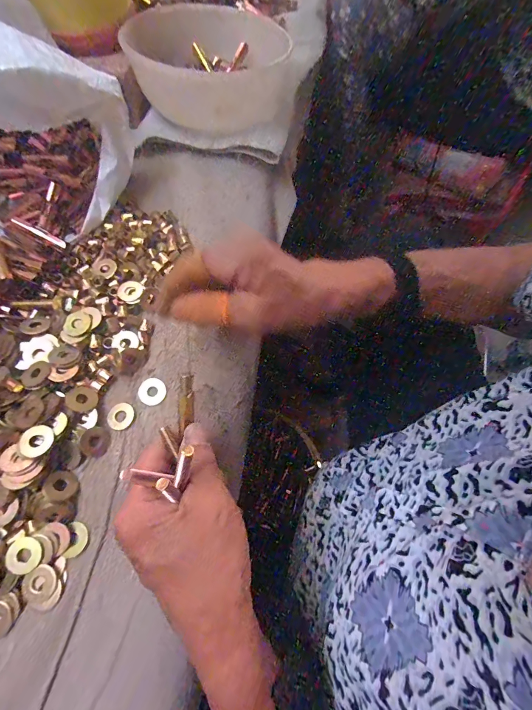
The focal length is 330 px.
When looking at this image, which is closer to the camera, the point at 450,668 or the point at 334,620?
the point at 450,668

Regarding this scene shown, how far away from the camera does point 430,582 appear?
0.615 ft

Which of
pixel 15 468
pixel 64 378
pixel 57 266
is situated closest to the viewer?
pixel 15 468

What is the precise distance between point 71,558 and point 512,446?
11.80 inches

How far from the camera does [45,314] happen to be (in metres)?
0.267

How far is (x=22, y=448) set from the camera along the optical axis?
216 mm

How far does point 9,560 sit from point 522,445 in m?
0.336

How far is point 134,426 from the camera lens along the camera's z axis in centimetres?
25.5

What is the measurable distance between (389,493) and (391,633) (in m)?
0.086

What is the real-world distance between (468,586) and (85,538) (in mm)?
229

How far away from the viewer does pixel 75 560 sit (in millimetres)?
220

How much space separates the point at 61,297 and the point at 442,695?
1.122 feet

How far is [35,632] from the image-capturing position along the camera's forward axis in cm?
21.1

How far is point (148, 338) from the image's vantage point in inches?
10.80

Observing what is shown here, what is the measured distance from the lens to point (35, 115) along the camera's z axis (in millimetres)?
237

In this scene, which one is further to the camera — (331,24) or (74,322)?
(331,24)

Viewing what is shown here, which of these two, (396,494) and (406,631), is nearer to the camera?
(406,631)

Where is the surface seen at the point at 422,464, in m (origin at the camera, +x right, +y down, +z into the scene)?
(0.121, 0.084, 0.261)

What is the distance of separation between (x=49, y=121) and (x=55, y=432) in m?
0.228

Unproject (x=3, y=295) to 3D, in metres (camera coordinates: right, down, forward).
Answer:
(-0.207, -0.047, 0.259)

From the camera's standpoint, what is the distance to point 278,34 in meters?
0.330

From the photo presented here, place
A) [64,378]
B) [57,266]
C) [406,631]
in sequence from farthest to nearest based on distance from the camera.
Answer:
1. [57,266]
2. [64,378]
3. [406,631]

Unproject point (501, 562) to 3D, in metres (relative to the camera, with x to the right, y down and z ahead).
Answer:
(0.116, 0.102, 0.167)
